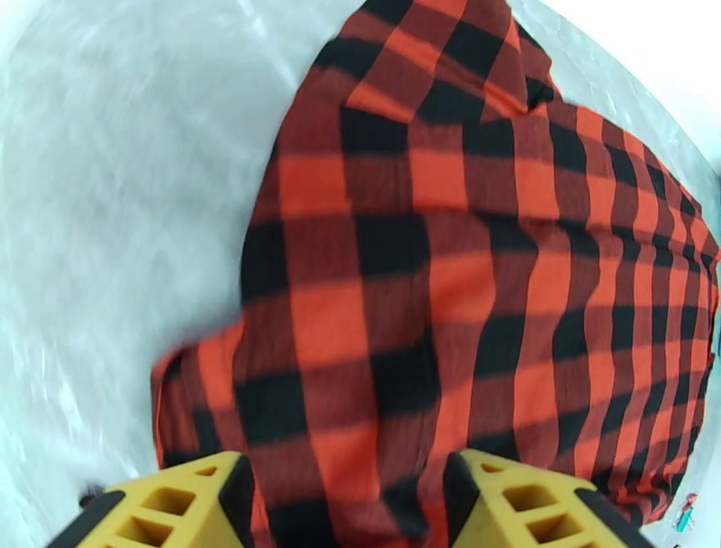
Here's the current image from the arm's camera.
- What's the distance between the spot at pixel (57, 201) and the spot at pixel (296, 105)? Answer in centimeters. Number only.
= 15.8
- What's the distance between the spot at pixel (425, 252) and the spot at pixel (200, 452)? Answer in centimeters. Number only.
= 16.6
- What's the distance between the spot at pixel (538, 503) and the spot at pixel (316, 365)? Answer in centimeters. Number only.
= 14.0
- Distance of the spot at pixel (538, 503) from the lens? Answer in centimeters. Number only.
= 6.5
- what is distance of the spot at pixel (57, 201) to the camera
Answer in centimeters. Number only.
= 17.0
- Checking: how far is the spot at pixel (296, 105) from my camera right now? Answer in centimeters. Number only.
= 20.3
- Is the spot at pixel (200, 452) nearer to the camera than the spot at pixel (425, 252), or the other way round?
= spot at pixel (200, 452)
